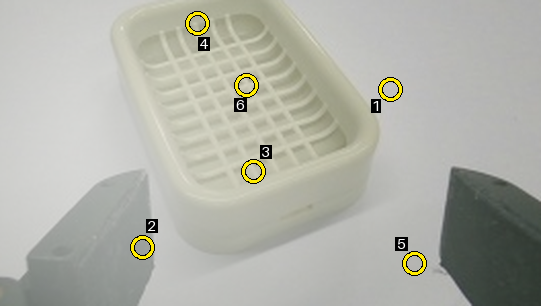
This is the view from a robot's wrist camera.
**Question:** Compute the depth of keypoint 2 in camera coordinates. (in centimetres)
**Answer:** 9.0 cm.

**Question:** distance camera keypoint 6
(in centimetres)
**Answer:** 20.6 cm.

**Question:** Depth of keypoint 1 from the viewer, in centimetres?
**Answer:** 23.4 cm.

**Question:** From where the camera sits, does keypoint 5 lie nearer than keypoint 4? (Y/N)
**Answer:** Y.

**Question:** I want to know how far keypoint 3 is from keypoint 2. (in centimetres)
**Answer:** 8.9 cm.

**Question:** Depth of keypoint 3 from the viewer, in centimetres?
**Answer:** 17.6 cm.

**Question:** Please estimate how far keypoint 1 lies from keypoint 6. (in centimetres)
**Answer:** 7.8 cm.

